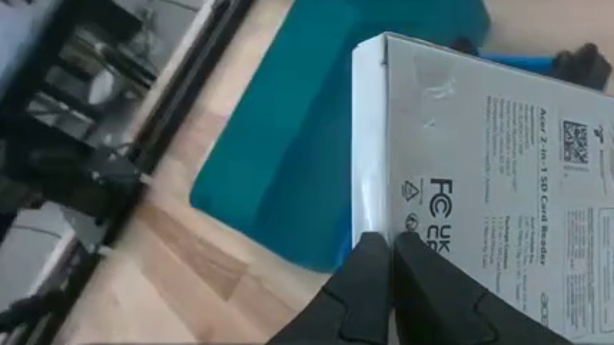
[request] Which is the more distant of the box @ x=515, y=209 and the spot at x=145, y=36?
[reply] The spot at x=145, y=36.
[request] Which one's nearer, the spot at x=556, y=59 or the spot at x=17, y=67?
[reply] The spot at x=556, y=59.
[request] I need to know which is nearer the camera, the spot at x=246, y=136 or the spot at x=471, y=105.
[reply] The spot at x=471, y=105.
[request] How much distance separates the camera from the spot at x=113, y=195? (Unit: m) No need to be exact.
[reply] Roughly 0.65 metres.
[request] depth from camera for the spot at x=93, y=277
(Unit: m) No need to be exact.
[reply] Roughly 0.65 metres.
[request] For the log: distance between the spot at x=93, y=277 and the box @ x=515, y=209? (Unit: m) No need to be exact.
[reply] Roughly 0.64 metres.
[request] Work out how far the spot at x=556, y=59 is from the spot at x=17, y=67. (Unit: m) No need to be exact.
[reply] Roughly 1.06 metres.
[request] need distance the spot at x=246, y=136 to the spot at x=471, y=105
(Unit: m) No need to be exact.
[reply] Roughly 0.34 metres.
